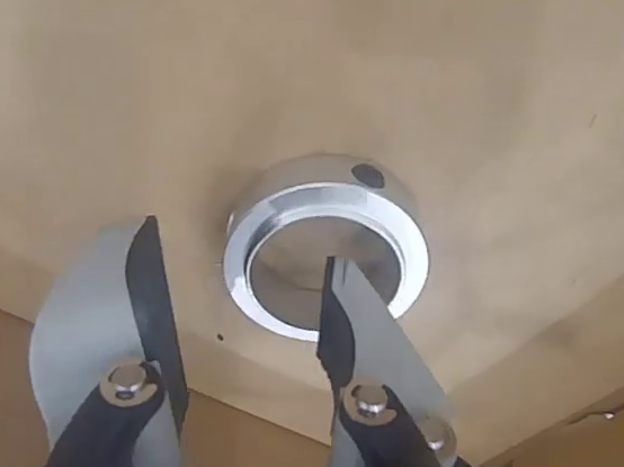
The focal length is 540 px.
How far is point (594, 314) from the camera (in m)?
0.151
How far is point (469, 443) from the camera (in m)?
0.193
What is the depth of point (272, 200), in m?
0.124
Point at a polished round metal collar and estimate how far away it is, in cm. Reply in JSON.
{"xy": [314, 206], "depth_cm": 12.3}
